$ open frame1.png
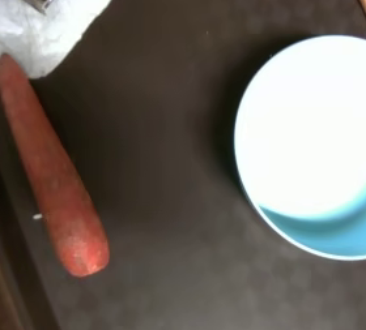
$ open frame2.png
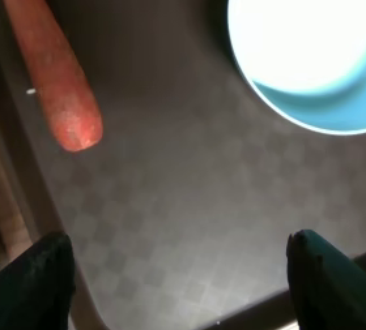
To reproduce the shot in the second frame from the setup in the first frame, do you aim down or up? down
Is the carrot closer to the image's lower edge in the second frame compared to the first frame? no
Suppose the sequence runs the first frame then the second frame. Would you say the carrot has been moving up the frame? yes
